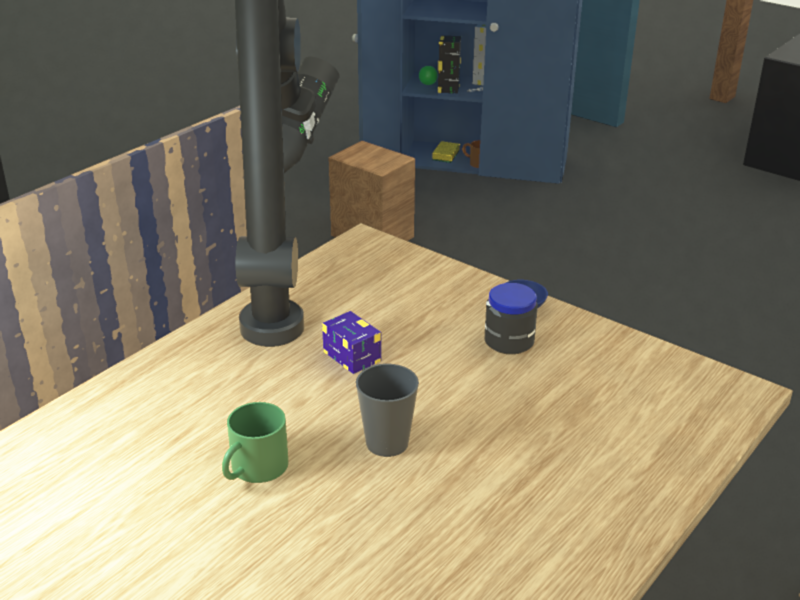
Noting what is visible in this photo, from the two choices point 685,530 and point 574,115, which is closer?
point 685,530

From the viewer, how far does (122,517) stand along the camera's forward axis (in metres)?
1.41

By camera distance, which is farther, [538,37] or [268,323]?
[538,37]

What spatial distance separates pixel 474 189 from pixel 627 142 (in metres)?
0.74

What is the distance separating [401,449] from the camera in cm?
151.4

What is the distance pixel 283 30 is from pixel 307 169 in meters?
2.18

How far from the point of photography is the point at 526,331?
5.600ft

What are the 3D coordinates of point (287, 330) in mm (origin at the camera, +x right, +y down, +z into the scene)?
(-187, 51, 1735)

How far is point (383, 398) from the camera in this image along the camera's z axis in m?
1.54

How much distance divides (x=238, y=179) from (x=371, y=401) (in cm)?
94.6

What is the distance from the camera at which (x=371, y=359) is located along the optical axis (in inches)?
66.71

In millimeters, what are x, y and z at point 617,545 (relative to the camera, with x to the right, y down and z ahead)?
(285, 321, 1369)

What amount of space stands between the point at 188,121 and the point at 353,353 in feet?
8.95

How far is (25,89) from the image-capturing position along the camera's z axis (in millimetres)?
4435

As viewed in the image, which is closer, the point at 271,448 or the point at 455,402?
the point at 271,448

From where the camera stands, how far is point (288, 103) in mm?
1772

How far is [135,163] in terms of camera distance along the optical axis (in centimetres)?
200.6
